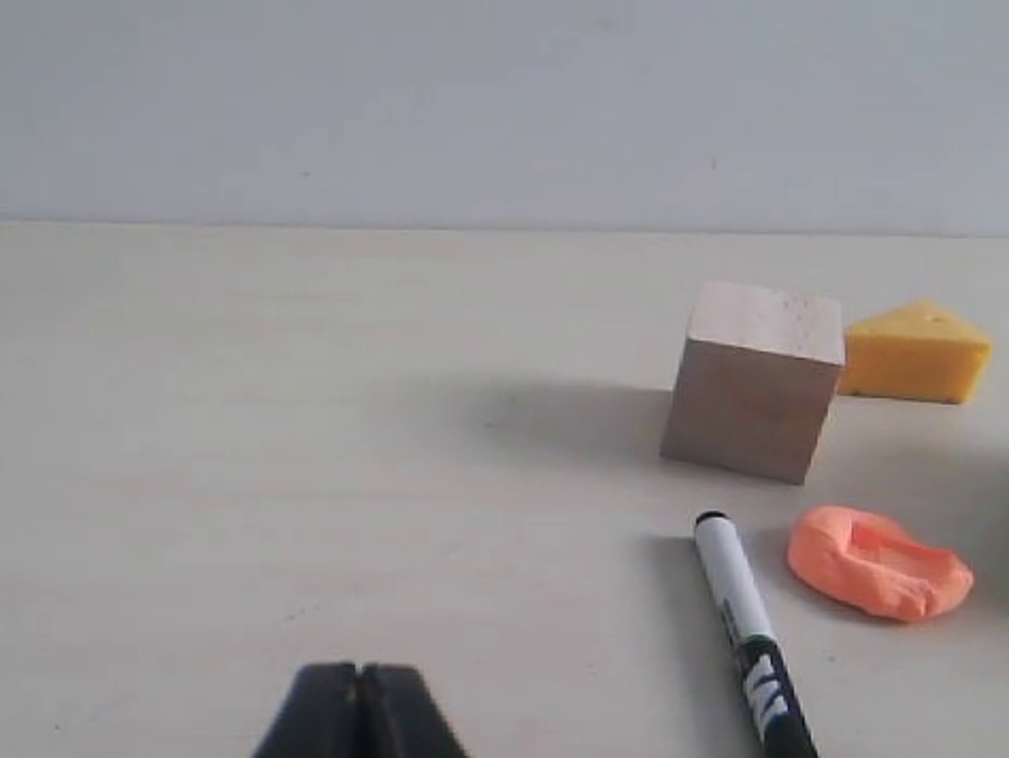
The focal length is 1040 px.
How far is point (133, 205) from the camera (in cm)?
65.9
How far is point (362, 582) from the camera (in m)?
0.395
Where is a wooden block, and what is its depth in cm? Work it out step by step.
Pixel: (761, 363)
Opposite edges: (737, 471), (778, 290)
Size in pixels = √((778 − 737)² + (471 − 290)²) = 186 px
Real size ≈ 8.2 cm
Distance = focal length × real size ÷ size in pixels = 1040 × 8.2 ÷ 186 = 45.8 cm
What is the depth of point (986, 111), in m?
0.631
